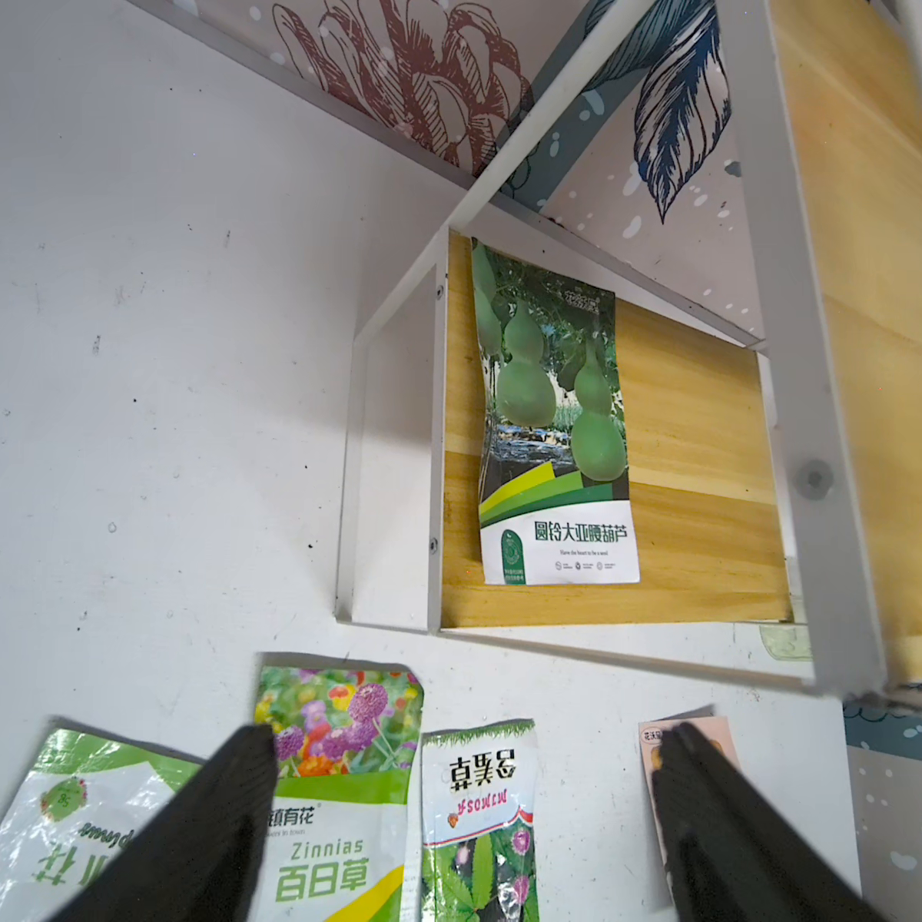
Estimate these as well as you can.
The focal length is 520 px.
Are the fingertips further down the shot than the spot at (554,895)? no
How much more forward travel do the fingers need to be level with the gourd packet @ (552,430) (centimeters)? about 20.2 cm
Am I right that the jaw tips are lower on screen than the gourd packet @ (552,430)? yes
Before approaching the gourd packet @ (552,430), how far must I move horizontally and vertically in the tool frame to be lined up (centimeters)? 4.8 cm to the right / 3.4 cm down
